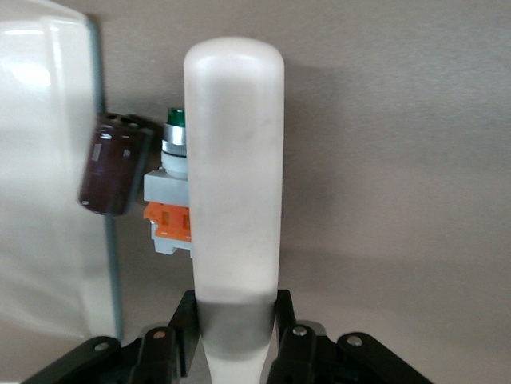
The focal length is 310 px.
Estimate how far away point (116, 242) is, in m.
0.202
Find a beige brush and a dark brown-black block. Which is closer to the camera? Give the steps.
Beige brush: pixel (235, 176), depth ≈ 12.0 cm
Dark brown-black block: pixel (115, 164), depth ≈ 15.4 cm
Compare the depths: 12.0 < 15.4
Closer: beige brush
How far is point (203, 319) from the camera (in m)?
0.143
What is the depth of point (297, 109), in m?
0.162
